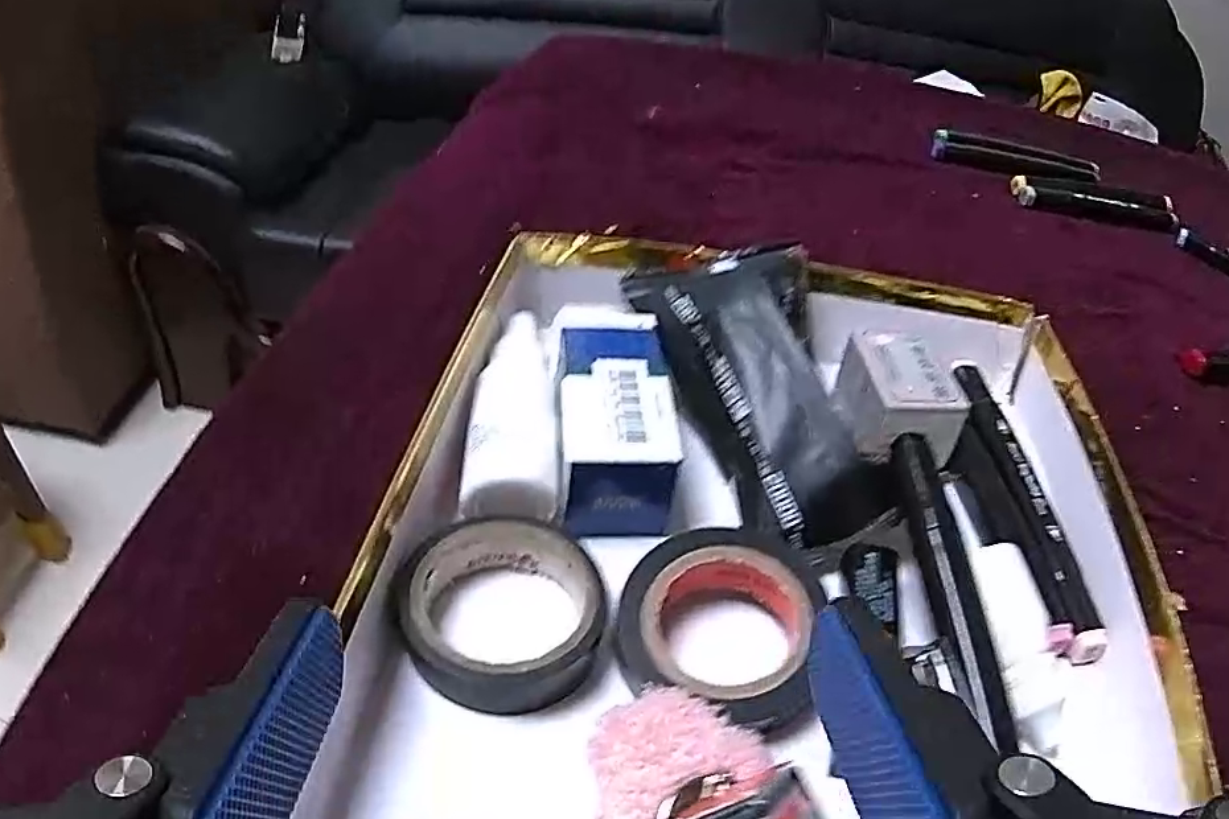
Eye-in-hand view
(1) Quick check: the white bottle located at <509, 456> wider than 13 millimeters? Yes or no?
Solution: yes
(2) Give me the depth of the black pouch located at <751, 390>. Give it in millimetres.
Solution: Estimated at 258 millimeters.
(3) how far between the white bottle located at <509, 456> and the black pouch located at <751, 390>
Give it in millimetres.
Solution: My estimate is 81 millimeters.
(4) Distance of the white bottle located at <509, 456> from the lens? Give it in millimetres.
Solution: The depth is 242 millimeters.
